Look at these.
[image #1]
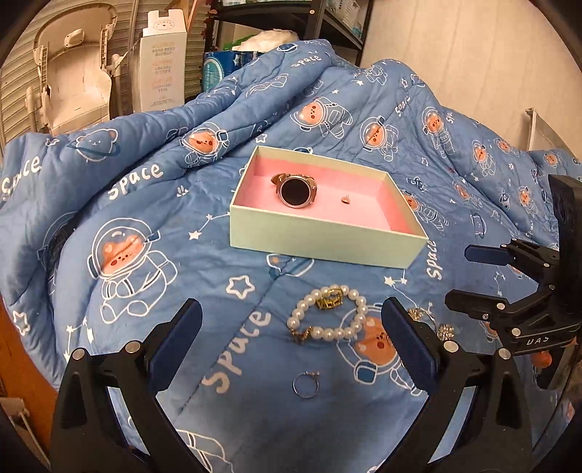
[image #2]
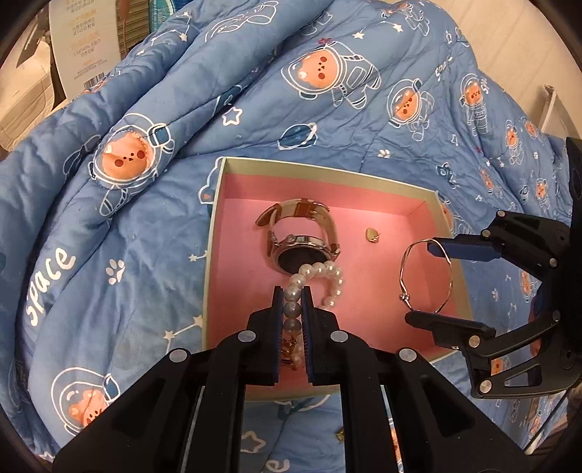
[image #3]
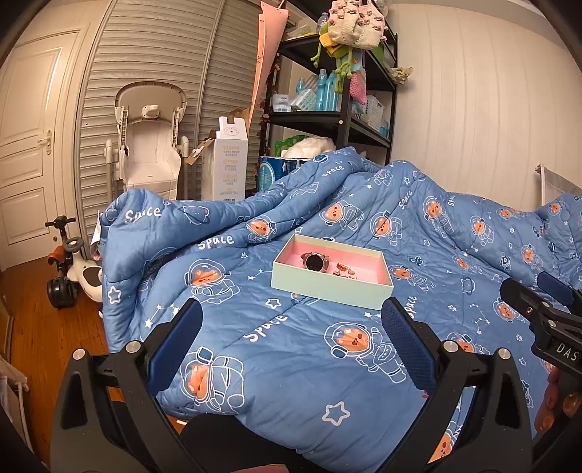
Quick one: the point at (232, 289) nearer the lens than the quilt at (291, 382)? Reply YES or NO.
NO
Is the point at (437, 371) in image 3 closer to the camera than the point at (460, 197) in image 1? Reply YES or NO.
YES
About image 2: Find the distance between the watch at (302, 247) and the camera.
14 centimetres
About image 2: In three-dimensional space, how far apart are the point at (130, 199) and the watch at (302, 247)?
14 centimetres
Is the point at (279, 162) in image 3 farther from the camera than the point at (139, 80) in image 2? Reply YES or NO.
YES
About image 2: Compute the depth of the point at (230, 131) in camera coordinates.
19 centimetres
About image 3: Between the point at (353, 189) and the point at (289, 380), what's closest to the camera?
the point at (289, 380)
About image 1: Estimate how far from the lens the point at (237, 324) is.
15 centimetres
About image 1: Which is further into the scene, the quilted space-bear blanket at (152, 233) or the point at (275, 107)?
the point at (275, 107)
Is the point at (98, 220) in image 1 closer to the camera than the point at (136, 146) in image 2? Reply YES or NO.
NO
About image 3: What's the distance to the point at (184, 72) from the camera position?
111 centimetres
